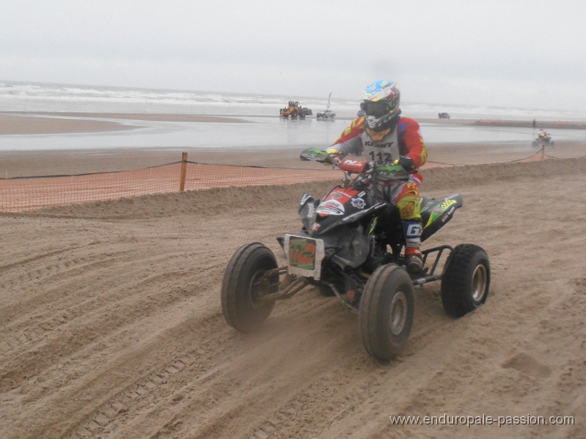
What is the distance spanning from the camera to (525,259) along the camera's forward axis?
674cm

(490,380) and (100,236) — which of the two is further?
(100,236)

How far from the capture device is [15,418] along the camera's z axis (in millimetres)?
3574

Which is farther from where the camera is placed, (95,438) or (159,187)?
(159,187)

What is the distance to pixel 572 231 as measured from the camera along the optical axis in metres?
8.12

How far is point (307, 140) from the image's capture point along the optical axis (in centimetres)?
2769

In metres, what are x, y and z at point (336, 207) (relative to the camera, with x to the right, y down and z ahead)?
(0.35, -0.10, 4.48)

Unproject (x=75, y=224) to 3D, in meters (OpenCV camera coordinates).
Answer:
(-2.93, 0.07, 7.51)

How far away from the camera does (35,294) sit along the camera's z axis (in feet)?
17.0

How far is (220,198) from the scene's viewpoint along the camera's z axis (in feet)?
31.7

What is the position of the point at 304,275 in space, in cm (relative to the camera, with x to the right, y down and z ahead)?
(9, 43, 427)

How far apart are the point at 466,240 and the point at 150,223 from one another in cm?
456

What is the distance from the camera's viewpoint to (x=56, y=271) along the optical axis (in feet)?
18.7

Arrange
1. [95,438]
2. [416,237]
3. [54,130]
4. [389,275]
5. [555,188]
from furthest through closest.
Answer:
[54,130]
[555,188]
[416,237]
[389,275]
[95,438]

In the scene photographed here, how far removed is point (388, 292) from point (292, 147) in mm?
20418

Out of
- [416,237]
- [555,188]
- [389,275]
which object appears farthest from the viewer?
[555,188]

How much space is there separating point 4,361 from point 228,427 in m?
1.90

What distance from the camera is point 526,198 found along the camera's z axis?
10.8 meters

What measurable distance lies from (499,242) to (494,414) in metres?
4.45

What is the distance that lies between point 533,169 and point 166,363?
13.0 meters

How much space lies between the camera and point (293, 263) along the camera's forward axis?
14.1 ft

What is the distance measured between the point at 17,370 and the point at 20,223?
145 inches

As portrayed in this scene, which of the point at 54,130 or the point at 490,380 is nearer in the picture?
the point at 490,380
